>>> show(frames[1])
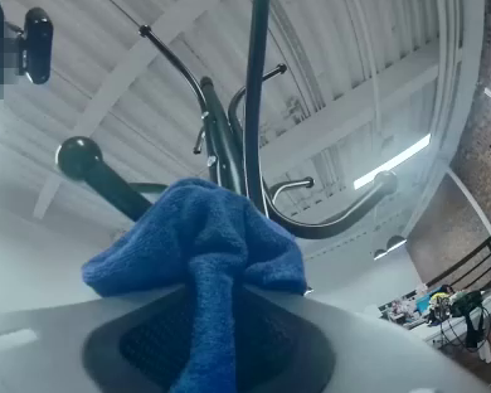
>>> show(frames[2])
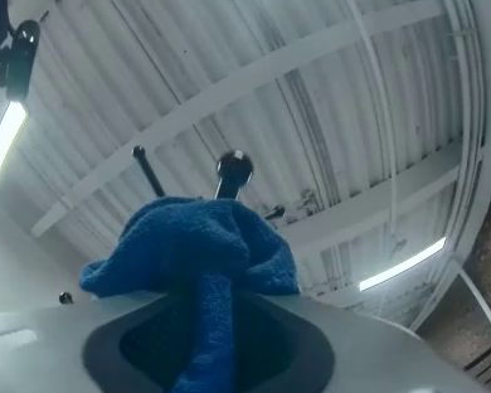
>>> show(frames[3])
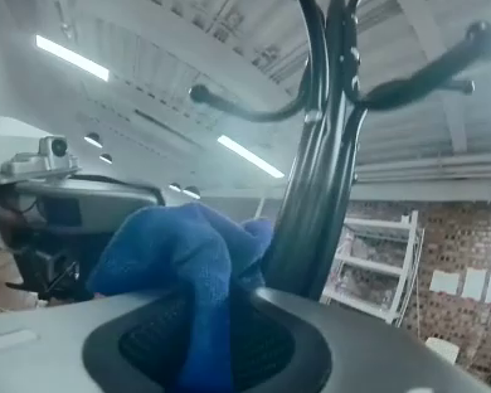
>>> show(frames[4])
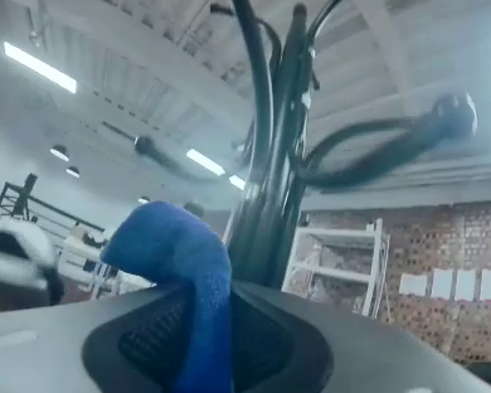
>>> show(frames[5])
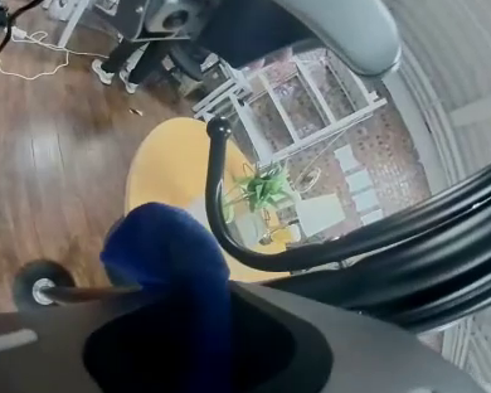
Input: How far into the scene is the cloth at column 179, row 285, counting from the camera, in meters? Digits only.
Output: 0.09
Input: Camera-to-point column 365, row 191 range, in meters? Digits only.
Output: 2.44
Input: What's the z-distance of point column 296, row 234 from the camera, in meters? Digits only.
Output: 1.01
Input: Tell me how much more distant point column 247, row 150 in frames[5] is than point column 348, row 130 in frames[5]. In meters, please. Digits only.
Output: 0.51
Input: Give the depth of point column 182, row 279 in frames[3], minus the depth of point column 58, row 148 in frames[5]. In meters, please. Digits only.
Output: -0.67
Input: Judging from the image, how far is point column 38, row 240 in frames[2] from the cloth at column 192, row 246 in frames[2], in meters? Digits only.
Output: 3.44
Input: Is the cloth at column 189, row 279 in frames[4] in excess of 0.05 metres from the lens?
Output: yes
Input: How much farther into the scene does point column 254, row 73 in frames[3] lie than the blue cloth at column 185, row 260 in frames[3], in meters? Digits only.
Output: 1.78
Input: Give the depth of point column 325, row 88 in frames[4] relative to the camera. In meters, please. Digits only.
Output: 1.75
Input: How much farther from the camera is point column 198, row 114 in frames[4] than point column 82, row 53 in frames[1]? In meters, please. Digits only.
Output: 1.65
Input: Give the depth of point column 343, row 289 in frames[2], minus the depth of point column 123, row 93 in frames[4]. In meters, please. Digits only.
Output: 0.58
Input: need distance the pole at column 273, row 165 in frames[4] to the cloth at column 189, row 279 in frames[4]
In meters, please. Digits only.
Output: 0.10
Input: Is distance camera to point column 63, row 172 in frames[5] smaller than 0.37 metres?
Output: no
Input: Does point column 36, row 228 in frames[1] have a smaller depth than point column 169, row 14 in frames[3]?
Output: no
